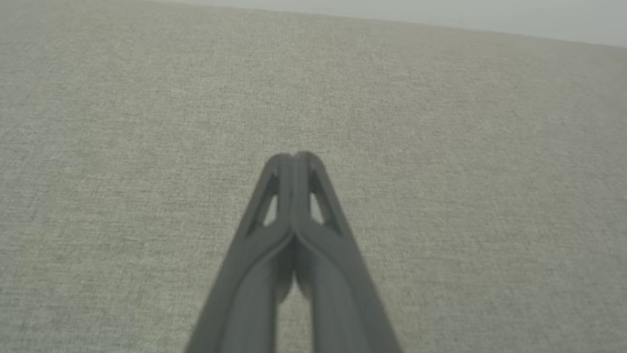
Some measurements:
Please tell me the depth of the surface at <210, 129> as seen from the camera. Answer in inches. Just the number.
10.8
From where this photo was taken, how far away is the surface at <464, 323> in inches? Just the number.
8.0
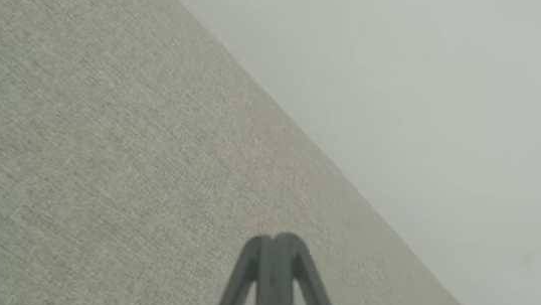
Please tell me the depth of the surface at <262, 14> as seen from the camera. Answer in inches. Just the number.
23.8
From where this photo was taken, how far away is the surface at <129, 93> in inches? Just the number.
11.1
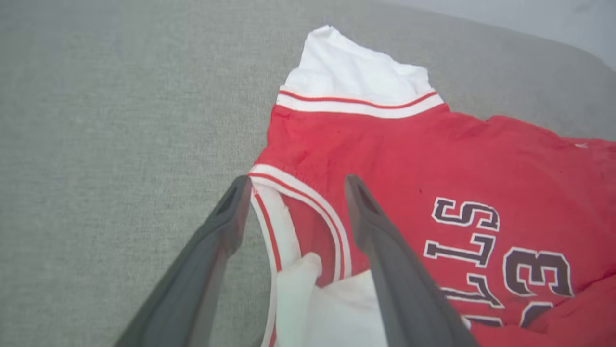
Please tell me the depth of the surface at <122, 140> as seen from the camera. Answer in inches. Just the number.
7.2
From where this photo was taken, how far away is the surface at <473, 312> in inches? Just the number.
6.7
